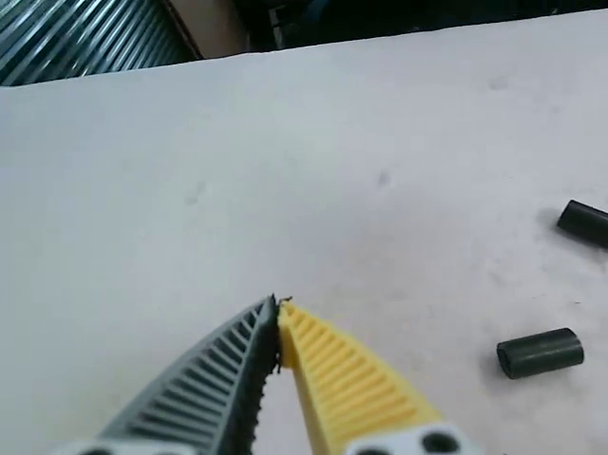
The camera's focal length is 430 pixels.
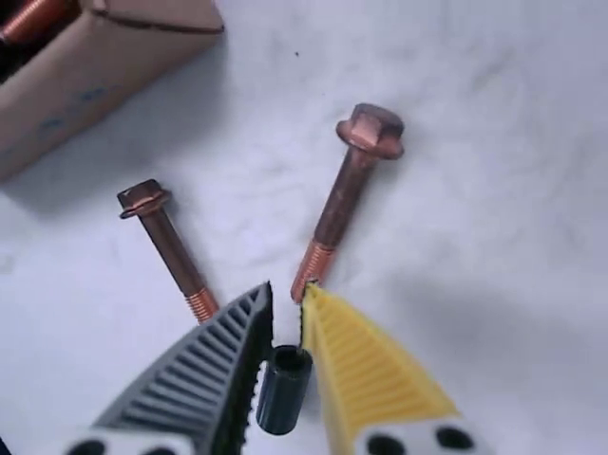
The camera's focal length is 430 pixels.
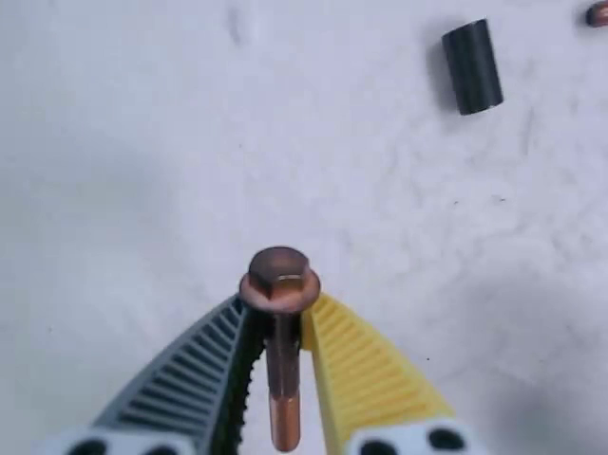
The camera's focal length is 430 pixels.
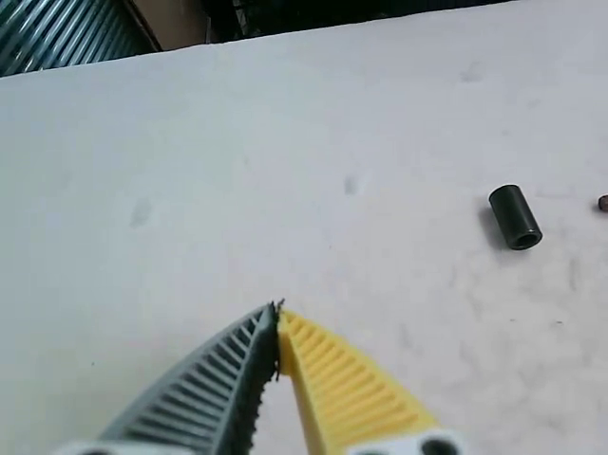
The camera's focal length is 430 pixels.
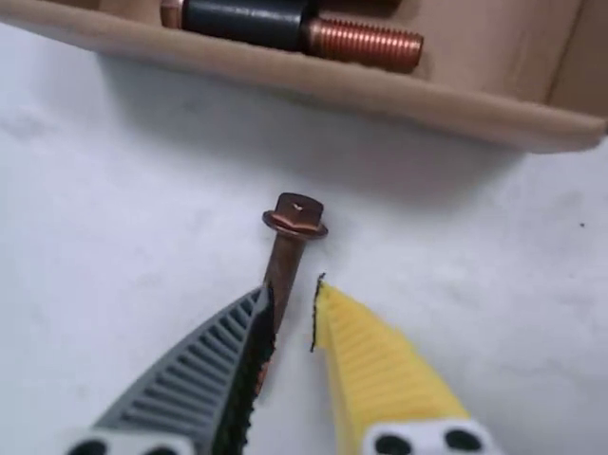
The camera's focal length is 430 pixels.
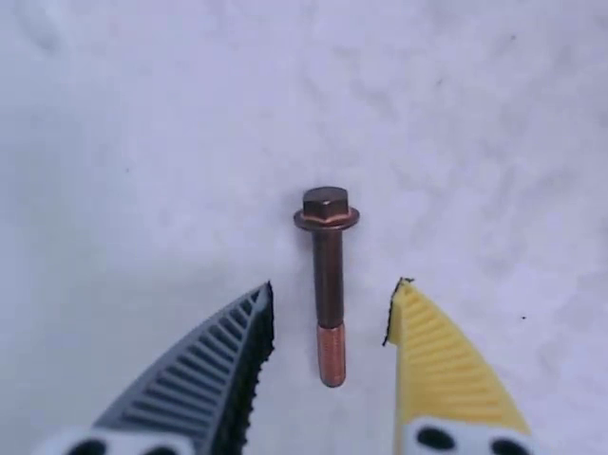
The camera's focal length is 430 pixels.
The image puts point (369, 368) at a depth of 0.165m.
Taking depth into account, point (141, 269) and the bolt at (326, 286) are 0.075m apart.
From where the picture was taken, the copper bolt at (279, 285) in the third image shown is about 0.107m away.
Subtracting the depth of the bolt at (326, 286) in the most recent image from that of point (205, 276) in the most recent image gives 0.023m.
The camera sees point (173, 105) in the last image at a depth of 0.147m.
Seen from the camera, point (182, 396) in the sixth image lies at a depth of 0.085m.
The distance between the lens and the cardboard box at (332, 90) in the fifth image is 0.096m.
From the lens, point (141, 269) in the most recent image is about 0.166m away.
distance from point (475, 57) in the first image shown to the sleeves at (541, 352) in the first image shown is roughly 0.293m
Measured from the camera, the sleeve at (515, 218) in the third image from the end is 0.233m away.
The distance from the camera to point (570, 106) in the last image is 0.130m.
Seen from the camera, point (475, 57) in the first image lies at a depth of 0.394m.
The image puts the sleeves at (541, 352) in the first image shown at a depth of 0.199m.
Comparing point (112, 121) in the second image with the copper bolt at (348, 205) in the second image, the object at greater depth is point (112, 121) in the second image.
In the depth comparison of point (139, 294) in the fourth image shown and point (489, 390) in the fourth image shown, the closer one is point (489, 390) in the fourth image shown.
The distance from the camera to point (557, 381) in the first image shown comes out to 0.206m.
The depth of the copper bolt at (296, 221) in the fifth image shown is 0.135m.
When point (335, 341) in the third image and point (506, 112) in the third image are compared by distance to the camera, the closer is point (335, 341) in the third image.
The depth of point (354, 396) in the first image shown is 0.091m.
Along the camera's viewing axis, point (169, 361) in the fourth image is 0.230m out.
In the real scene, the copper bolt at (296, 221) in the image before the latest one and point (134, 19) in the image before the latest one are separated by 0.096m, point to point.
